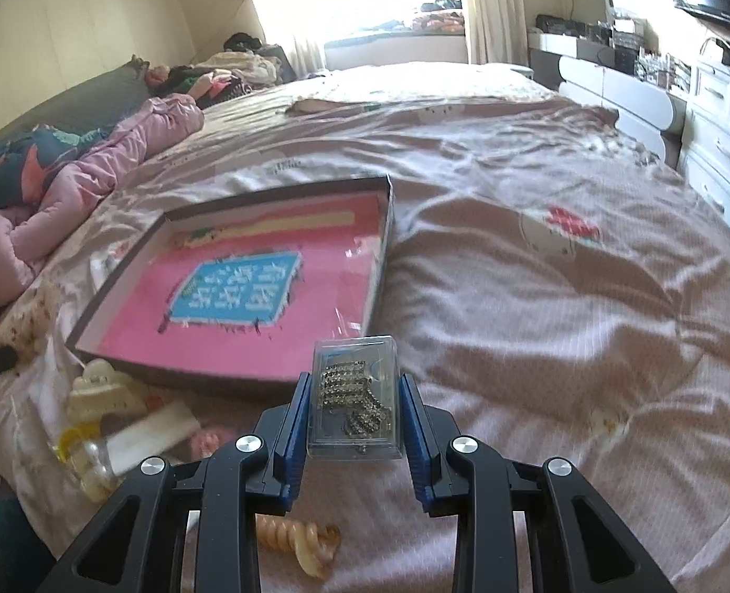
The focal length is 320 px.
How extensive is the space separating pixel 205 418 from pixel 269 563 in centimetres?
10.6

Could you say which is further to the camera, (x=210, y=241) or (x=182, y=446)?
(x=210, y=241)

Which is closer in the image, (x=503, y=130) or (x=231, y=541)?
(x=231, y=541)

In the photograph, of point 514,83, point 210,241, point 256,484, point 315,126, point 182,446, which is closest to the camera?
point 256,484

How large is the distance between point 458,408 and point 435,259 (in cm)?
13.0

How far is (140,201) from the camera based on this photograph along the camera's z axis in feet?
1.76

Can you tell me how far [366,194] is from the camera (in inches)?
12.59

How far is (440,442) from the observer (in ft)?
0.27

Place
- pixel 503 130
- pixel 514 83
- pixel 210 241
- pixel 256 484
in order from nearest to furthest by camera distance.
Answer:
pixel 256 484 → pixel 210 241 → pixel 503 130 → pixel 514 83

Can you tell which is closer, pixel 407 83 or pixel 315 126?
pixel 315 126

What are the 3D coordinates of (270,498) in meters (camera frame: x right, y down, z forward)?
(-0.021, 0.047, 0.061)

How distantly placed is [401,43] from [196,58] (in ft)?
5.96

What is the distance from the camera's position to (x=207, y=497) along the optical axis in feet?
0.17

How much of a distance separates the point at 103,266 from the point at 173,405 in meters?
0.35

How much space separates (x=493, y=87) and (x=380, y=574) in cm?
105.9

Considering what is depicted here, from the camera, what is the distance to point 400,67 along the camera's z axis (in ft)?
4.15

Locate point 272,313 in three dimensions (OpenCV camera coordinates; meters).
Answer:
(-0.072, 0.013, 0.247)

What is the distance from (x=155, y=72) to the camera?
1.46m

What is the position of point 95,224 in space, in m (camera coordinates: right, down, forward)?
(-0.574, -0.160, 0.498)

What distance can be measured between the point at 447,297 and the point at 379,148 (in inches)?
12.30

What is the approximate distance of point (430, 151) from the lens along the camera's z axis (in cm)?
42.1

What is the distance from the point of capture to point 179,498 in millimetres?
58

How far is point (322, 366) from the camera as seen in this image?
116 mm
